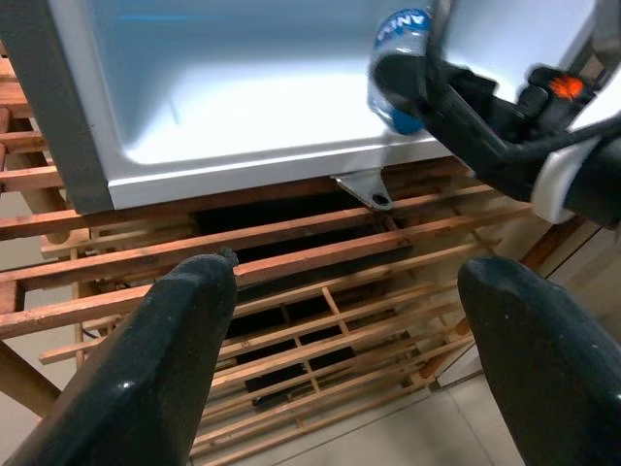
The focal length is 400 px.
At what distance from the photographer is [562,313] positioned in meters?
0.067

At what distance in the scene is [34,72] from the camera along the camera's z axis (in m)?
0.179

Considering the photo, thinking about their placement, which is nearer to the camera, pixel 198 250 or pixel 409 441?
pixel 198 250

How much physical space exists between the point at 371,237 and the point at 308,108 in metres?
0.110

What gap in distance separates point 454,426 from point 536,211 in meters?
0.804

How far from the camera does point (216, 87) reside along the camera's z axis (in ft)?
1.001

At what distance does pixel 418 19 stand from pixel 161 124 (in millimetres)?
207

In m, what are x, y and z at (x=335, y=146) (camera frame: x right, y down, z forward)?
(0.015, -0.061, 0.281)

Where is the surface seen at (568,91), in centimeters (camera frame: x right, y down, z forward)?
(12.5, -6.9, 19.3)

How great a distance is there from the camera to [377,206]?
11.63 inches

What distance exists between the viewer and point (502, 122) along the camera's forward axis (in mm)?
202

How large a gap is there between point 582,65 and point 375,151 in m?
0.183

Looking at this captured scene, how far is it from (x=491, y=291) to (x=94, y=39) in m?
0.193

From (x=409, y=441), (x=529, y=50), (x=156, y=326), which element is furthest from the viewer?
(x=409, y=441)

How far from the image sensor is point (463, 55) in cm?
39.1

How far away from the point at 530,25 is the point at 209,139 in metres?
0.293

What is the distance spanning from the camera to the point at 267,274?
259 mm

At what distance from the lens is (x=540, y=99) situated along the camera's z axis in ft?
0.642

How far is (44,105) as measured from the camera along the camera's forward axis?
0.624 feet

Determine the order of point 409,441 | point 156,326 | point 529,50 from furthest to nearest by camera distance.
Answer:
point 409,441, point 529,50, point 156,326

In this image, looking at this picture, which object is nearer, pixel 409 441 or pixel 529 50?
pixel 529 50

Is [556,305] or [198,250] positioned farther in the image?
[198,250]

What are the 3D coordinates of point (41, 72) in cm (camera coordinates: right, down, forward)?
(-12.5, -7.3, 18.0)
